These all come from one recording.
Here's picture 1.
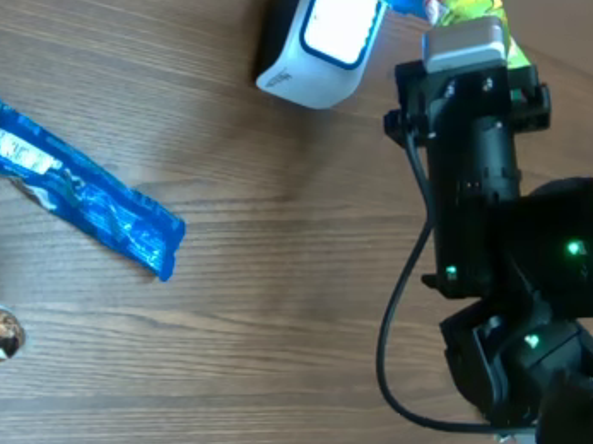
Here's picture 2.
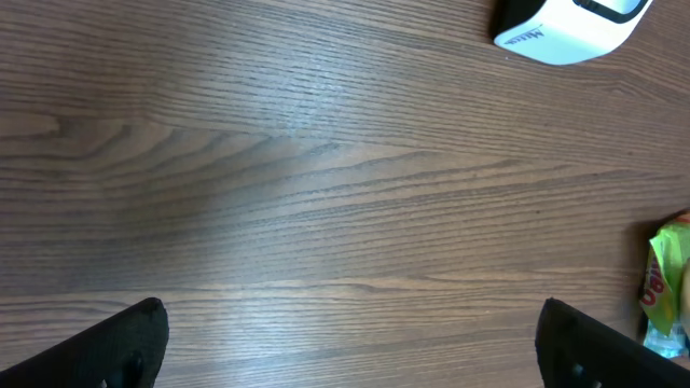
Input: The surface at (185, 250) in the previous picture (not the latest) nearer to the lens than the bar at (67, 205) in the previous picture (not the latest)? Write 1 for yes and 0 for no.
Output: 0
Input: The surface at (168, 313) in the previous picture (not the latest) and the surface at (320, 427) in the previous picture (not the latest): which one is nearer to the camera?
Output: the surface at (168, 313) in the previous picture (not the latest)
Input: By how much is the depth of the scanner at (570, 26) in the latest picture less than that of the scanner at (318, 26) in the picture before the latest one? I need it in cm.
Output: 24.3 cm
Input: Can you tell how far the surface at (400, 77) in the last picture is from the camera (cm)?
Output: 28.3 cm
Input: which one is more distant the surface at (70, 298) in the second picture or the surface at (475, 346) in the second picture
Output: the surface at (475, 346) in the second picture
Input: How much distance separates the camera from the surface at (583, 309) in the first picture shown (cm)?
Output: 33.2 cm
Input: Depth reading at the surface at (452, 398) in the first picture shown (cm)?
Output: 67.8 cm
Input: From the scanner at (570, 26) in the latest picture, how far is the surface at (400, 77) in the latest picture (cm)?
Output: 12.7 cm
